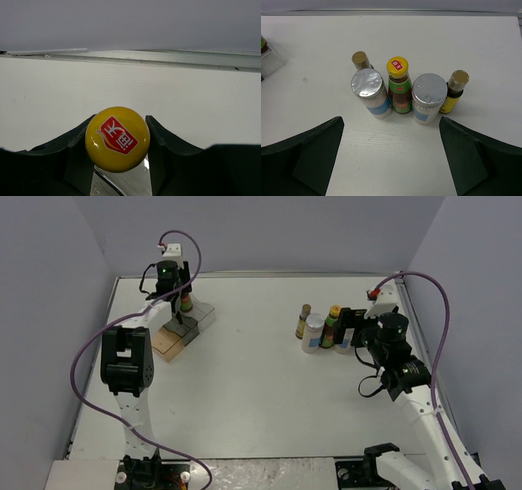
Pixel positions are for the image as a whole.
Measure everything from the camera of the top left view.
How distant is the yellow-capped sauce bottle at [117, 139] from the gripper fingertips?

6.2 centimeters, roughly.

